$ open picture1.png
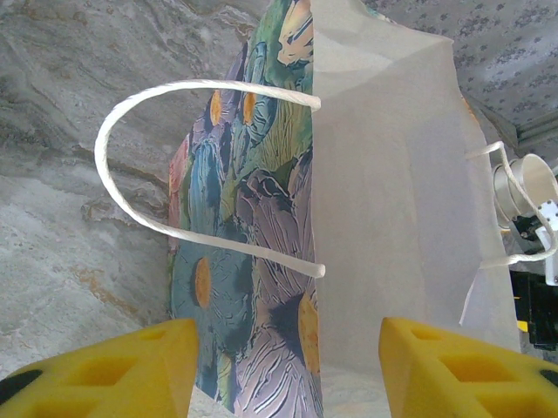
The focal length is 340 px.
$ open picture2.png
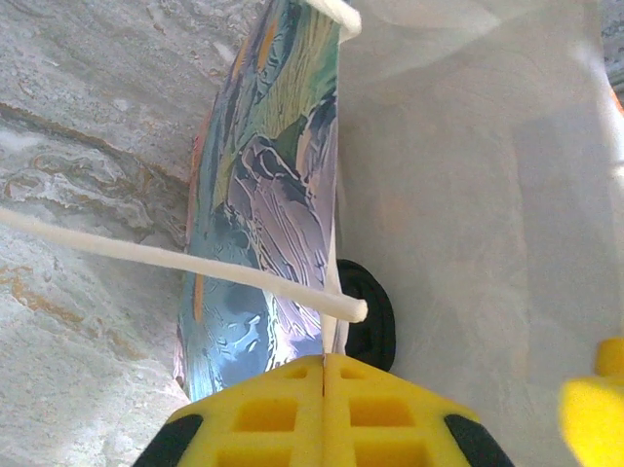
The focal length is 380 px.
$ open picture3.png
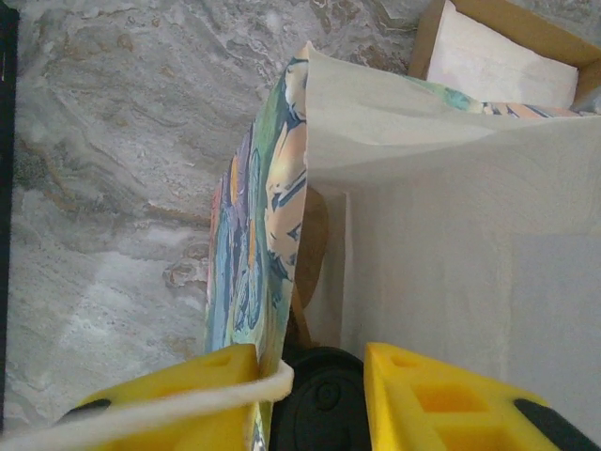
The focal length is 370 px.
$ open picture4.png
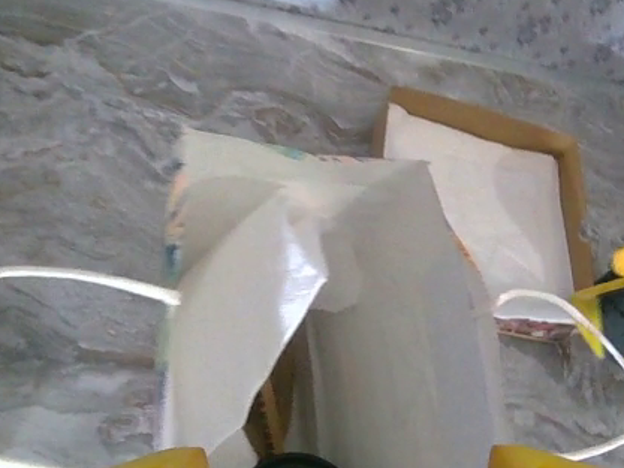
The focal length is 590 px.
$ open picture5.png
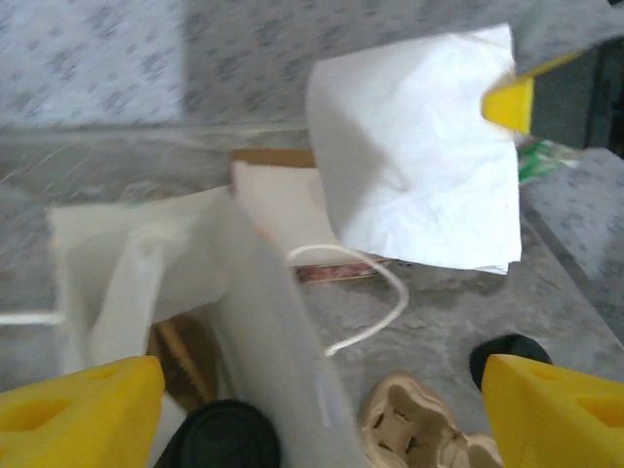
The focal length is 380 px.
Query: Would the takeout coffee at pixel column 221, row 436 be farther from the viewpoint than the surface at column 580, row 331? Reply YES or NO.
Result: NO.
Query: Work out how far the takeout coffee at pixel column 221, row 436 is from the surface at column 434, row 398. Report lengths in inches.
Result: 10.4
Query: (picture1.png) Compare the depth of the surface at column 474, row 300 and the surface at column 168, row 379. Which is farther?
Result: surface at column 474, row 300
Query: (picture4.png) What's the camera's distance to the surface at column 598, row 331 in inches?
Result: 11.4
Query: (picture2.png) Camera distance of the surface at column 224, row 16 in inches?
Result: 14.6
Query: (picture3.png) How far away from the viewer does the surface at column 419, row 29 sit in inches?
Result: 16.0
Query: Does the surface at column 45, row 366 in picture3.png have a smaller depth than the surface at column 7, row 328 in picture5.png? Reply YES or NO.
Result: YES.
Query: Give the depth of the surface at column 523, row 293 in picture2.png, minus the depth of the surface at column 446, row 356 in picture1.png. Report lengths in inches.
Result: 4.8
